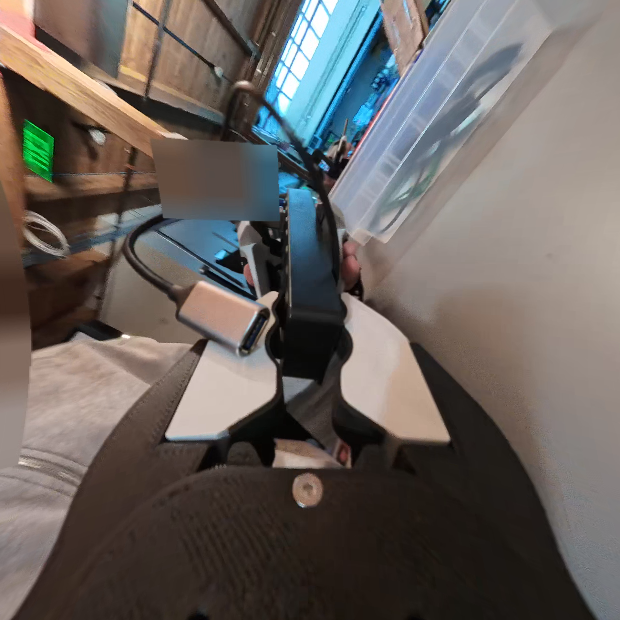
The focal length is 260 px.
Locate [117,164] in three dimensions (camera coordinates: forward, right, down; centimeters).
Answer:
(365.9, -270.5, -205.1)

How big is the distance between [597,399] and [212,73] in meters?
6.163

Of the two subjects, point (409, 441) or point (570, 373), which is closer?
point (409, 441)

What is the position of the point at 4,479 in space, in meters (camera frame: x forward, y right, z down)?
(0.196, -0.230, 0.128)

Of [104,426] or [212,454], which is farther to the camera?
[104,426]

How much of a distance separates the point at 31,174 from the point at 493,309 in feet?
13.107

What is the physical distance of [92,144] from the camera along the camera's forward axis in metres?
3.134

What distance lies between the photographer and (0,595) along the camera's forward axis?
0.508 feet

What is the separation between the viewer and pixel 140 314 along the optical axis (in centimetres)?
427.0

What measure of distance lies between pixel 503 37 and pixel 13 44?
2.626 m

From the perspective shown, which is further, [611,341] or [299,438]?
[299,438]

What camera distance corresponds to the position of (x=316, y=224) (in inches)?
5.93

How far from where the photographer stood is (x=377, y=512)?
4.8 centimetres

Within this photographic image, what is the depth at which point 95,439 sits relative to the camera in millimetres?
240

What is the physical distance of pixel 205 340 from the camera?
0.094 metres

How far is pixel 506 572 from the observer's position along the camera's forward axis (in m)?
0.041

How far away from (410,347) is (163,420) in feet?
0.263

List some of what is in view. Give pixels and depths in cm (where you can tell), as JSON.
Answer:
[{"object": "table", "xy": [536, 302], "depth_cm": 12.9}, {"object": "clear plastic bin", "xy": [453, 117]}]
